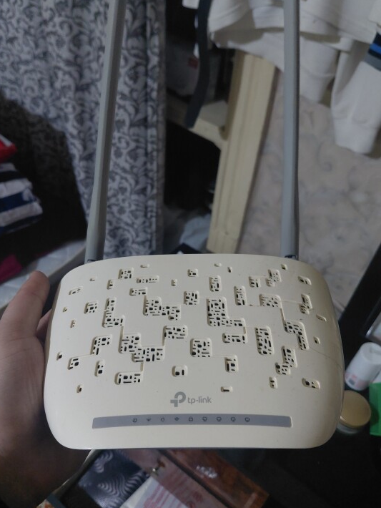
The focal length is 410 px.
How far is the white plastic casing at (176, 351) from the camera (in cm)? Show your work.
Edge pixels: (46, 355), (343, 356)
Actual size: about 20.3 cm
Size in pixels = sqrt((343 - 46)^2 + (356 - 355)^2) = 297 px
Distance = focal length * actual size / size in pixels = 410 * 20.3 / 297 = 28.0 cm
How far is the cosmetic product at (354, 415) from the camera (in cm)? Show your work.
Edge pixels: (356, 391), (348, 434)
Actual size: about 6.9 cm
Size in pixels = sqrt((356 - 348)^2 + (434 - 391)^2) = 44 px
Distance = focal length * actual size / size in pixels = 410 * 6.9 / 44 = 64.3 cm
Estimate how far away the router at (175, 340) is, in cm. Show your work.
Edge pixels: (45, 351), (343, 351)
Actual size: about 20.3 cm
Size in pixels = 343 - 45 = 298 px
Distance = focal length * actual size / size in pixels = 410 * 20.3 / 298 = 27.9 cm
